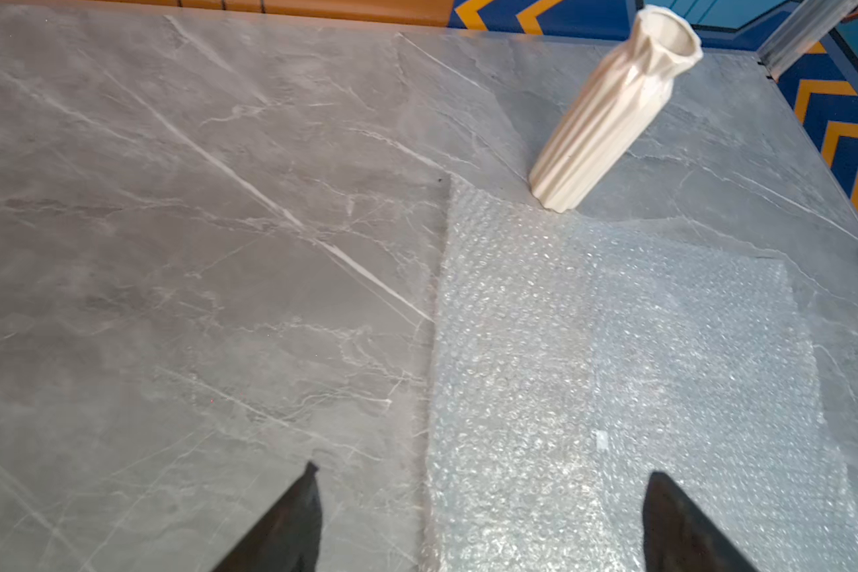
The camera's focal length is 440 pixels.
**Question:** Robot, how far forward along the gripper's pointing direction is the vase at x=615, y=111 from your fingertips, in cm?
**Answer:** Looks like 28.3 centimetres.

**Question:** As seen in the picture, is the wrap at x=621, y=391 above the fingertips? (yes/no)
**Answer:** Yes.

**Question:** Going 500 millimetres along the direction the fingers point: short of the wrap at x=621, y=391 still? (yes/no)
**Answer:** No.

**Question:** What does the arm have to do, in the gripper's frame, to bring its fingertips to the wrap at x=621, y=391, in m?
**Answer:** Move 0.113 metres right, 0.187 metres down and 0.225 metres forward.

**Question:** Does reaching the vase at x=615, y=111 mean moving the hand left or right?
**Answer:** Right, as far as I can tell.

